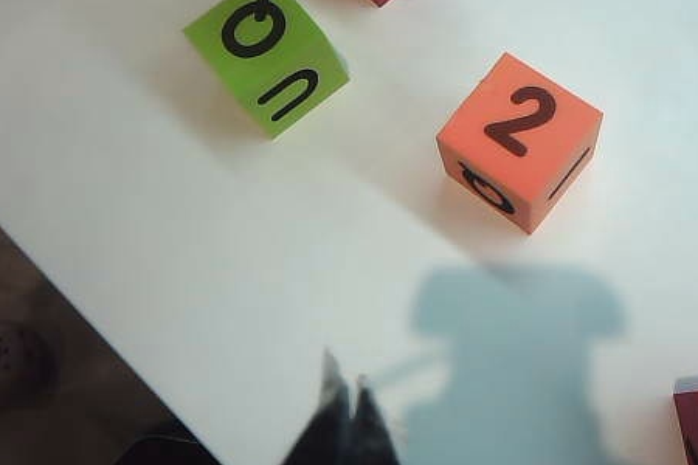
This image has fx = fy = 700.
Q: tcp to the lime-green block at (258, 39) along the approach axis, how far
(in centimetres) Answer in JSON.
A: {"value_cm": 24}
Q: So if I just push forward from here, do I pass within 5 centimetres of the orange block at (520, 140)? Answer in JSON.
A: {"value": false}
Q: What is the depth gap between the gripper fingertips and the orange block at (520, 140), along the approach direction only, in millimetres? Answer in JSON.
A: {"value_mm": 187}
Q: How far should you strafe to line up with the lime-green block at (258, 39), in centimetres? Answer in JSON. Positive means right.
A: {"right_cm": -7}
